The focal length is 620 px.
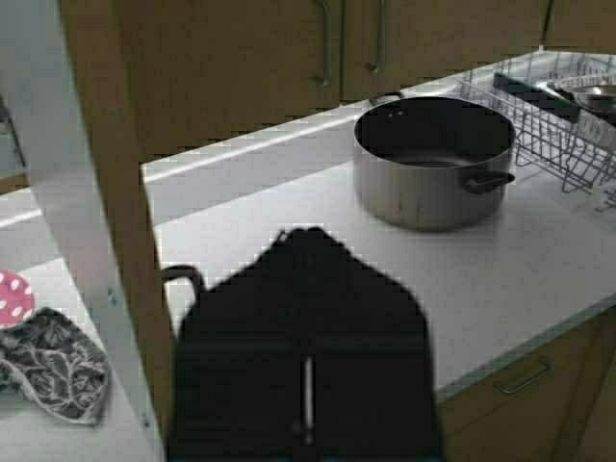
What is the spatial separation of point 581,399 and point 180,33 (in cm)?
103.1

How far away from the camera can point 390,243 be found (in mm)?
1070

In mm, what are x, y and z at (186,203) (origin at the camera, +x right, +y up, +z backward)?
(-272, 17, -1118)

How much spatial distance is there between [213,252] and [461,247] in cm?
41.9

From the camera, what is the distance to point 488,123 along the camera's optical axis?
1.203 m

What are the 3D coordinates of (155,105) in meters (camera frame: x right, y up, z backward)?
(-0.189, 0.112, -0.646)

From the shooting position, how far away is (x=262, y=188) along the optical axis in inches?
46.86

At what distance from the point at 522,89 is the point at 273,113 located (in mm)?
685

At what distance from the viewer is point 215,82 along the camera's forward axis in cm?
67.0

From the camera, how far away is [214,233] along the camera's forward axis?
3.542 feet

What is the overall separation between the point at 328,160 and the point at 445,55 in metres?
0.448

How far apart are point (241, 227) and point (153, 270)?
0.812m

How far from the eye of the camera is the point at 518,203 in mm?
1170

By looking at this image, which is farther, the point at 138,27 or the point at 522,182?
the point at 522,182

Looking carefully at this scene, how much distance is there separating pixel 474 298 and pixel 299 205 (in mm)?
369

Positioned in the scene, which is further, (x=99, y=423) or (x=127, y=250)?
(x=99, y=423)

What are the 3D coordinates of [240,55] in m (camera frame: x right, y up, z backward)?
(-0.105, 0.170, -0.671)

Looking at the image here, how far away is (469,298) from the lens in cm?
96.9

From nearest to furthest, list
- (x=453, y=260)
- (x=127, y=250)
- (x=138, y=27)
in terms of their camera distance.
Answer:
(x=127, y=250) → (x=138, y=27) → (x=453, y=260)

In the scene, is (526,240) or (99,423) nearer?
(99,423)

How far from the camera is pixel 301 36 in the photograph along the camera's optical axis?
700 mm

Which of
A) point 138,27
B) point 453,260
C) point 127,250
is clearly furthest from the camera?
point 453,260

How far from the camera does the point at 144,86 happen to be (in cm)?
62.8
